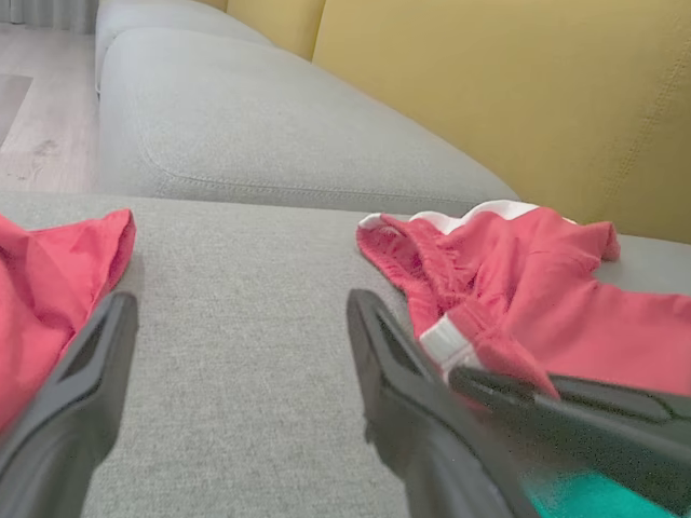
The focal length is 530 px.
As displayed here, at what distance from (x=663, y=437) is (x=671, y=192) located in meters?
0.702

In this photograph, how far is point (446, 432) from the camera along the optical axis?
7.6cm

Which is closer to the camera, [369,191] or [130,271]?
[130,271]

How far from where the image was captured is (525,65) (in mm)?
882

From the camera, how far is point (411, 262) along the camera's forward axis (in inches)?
13.58

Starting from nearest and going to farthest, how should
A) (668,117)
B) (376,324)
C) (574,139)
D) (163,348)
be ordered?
(376,324)
(163,348)
(668,117)
(574,139)

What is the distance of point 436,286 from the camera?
0.310 meters

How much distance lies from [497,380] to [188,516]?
128mm

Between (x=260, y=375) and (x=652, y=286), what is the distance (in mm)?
363

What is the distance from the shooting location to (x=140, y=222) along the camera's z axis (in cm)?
34.5

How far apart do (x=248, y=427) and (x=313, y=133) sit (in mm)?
557

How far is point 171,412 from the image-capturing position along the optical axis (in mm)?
203

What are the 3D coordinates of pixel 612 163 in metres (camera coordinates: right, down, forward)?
(0.343, -0.125, 0.761)

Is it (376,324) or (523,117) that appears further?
(523,117)

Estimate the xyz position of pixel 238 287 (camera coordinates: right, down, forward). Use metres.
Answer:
(-0.060, 0.016, 0.294)

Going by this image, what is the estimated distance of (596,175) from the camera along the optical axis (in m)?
0.776

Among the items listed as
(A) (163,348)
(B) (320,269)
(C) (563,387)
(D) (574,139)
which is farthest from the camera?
(D) (574,139)

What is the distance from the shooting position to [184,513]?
0.170m

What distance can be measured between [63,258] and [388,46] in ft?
3.644

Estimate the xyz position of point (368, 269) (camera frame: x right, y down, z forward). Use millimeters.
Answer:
(15, 7, 359)

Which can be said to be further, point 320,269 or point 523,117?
point 523,117

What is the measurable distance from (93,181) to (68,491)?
1.335 metres

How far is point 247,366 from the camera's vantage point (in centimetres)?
23.9
